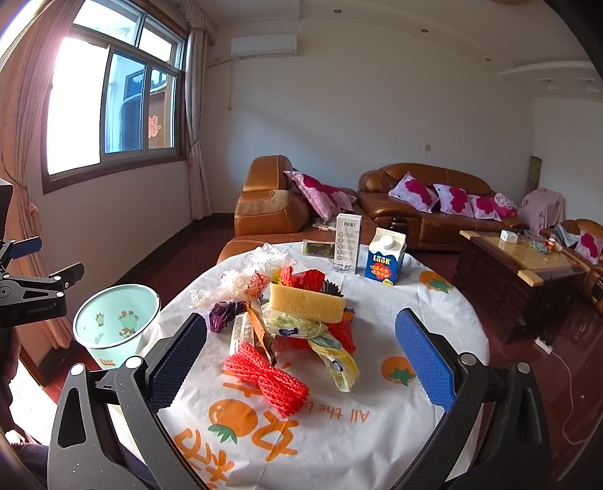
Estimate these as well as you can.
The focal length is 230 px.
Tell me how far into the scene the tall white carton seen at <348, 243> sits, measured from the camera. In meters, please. 0.512 meters, roughly.
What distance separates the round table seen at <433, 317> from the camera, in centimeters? I'd estimate 36.2 centimeters.
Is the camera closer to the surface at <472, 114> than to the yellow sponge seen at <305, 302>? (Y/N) N
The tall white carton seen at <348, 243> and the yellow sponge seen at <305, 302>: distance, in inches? About 10.8 inches.
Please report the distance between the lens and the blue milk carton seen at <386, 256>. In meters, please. 0.473 meters or so.
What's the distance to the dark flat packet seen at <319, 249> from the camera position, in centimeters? It's about 60.9 centimeters away.
